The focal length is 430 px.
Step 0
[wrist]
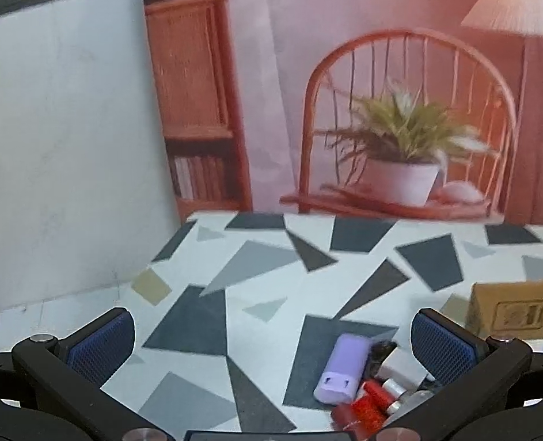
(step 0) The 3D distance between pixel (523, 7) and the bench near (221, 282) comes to 63.9 cm.
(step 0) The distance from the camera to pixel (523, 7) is 54.0 cm.
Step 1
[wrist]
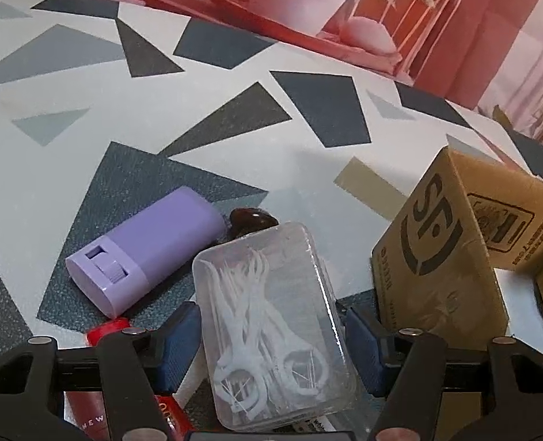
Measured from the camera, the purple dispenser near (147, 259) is 20.5 cm away.
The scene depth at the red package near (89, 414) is 14.4 cm.
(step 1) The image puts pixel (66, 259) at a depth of 19.5 cm.
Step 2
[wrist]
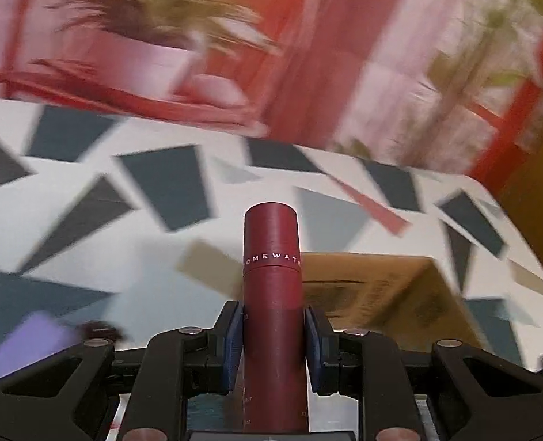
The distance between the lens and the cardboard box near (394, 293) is 31.1 cm.
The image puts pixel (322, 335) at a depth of 10.6 cm.
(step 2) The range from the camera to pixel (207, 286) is 34.1 cm.
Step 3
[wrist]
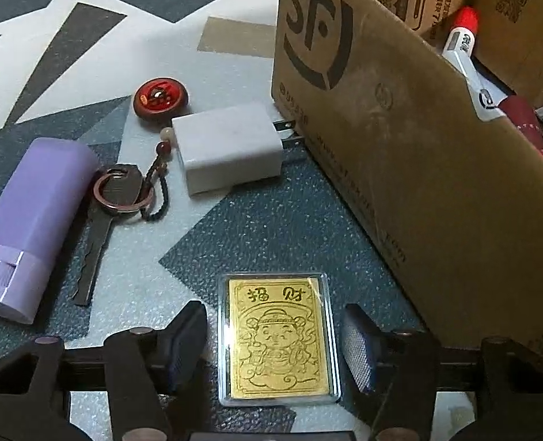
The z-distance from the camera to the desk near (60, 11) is 29.1 cm.
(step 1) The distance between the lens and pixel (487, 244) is 25.7 cm.
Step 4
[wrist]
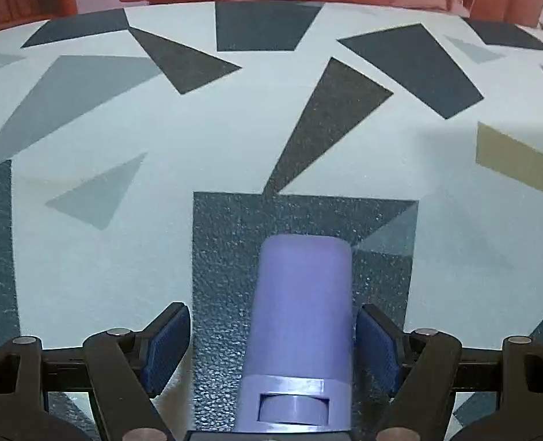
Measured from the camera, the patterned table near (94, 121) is 25.3 cm away.
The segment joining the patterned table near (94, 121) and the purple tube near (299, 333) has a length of 19.5 cm.
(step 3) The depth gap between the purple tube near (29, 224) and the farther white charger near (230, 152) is 2.8 cm.
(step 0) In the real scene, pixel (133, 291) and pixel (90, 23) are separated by 84.5 cm, point to point.
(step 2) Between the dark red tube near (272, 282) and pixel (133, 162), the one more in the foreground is the dark red tube near (272, 282).
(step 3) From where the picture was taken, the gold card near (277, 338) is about 15.1 cm away.
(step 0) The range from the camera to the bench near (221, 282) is 60.2 cm.
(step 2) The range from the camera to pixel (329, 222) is 46.6 cm.
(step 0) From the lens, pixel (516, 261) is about 56.8 cm away.
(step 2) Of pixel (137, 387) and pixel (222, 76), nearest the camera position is pixel (137, 387).
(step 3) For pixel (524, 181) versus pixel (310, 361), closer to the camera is pixel (524, 181).
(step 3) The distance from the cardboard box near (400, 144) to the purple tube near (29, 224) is 14.6 cm.
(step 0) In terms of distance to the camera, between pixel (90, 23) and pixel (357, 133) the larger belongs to pixel (90, 23).
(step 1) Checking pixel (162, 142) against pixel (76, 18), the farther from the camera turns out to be pixel (76, 18).
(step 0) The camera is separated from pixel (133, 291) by 59.5 cm.
